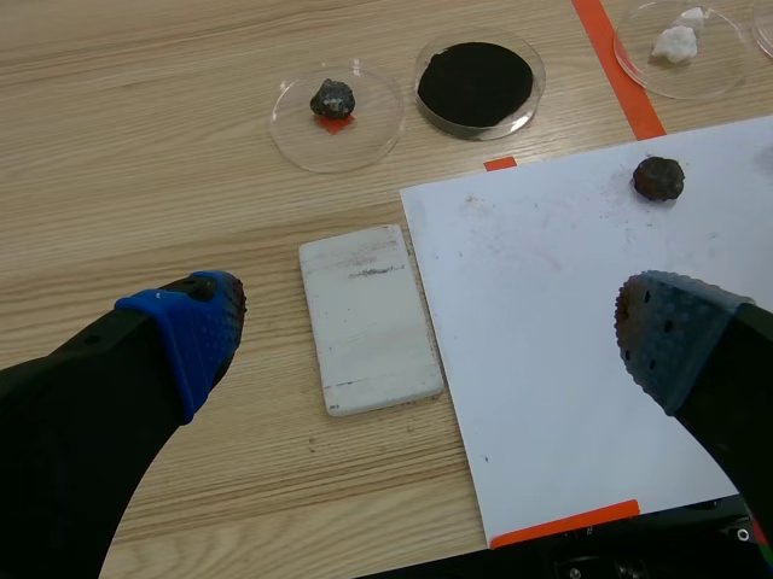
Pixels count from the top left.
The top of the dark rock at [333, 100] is 1.7 centimeters above the tabletop.
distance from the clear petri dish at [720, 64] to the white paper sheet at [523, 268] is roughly 21.4 centimeters
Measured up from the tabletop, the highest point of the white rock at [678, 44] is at 1.6 centimeters.
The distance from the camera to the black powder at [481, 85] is 32.5 centimeters.
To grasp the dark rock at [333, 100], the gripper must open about 2.7 centimeters.
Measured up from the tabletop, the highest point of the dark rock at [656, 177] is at 1.9 centimeters.
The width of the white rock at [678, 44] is 2.6 centimeters.
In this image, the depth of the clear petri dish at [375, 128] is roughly 32.1 centimeters.
